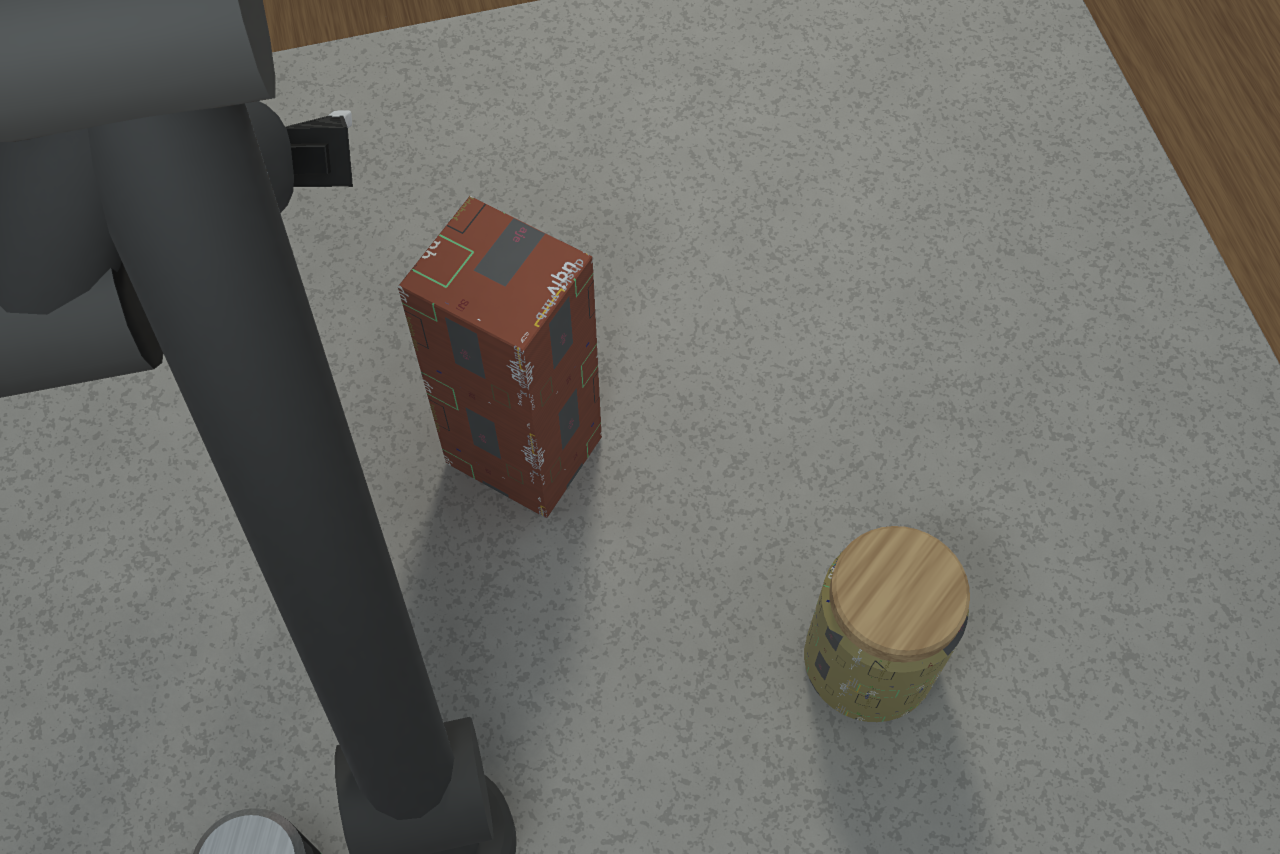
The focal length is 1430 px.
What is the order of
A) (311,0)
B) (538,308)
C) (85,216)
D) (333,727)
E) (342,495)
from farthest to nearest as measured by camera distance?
(311,0) > (538,308) > (333,727) > (342,495) > (85,216)

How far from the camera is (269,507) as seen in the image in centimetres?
46.0

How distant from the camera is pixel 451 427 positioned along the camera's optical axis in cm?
83.6

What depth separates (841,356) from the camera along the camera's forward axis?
0.929 metres

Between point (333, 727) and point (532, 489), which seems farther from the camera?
point (532, 489)

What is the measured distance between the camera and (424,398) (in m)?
0.915

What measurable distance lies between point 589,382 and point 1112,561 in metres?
0.334

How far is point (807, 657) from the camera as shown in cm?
81.6

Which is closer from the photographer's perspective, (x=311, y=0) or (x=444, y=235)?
(x=444, y=235)

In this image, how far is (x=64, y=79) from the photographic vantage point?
12.64 inches

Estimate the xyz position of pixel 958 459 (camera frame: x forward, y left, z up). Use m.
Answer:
(0.895, -0.199, -0.020)

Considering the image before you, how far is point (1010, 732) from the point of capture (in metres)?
0.815

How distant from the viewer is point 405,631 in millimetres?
555

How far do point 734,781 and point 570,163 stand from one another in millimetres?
443

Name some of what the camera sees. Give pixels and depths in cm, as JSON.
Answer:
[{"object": "box", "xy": [507, 352], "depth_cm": 70.7}]

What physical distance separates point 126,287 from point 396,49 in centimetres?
67.8

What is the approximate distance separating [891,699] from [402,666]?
31.6 centimetres

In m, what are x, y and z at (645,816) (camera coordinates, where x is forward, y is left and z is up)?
(0.793, -0.003, -0.216)
